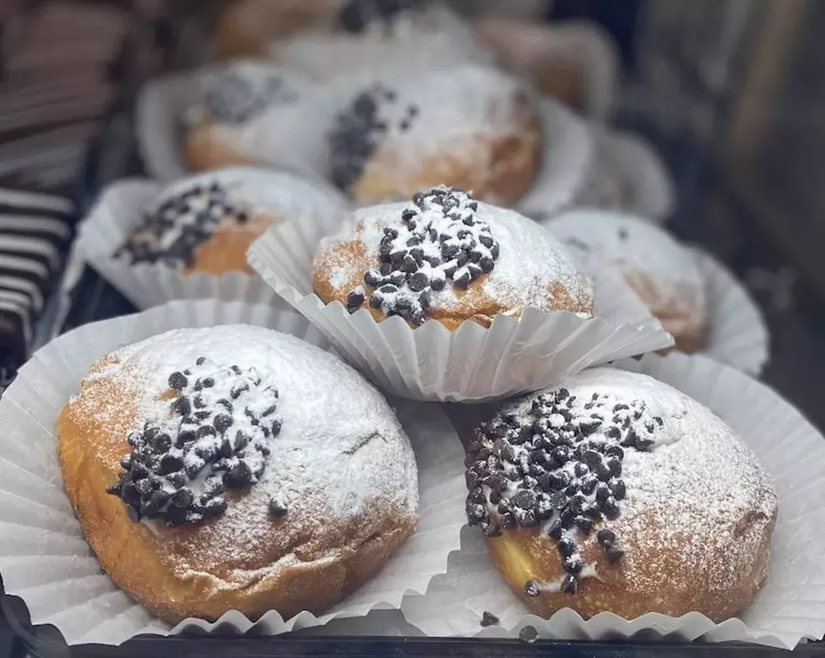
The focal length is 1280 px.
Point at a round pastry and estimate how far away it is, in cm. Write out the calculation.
Pixel: (234, 474)
Endpoints: (61, 441), (415, 508)
Size in pixels = √((415 − 61)² + (508 − 441)²) = 360 px
True size ≈ 9.3 cm
Depth = focal length × true size / size in pixels = 1280 × 9.3 / 360 = 33.1 cm
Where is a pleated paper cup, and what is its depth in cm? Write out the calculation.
Pixel: (465, 347)
Endpoints: (251, 264), (666, 347)
Size in pixels = √((666 − 251)² + (347 − 264)²) = 423 px
True size ≈ 12.0 cm
Depth = focal length × true size / size in pixels = 1280 × 12.0 / 423 = 36.3 cm
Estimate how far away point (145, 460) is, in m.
0.324
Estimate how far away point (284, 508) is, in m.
0.326
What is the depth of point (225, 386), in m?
0.337
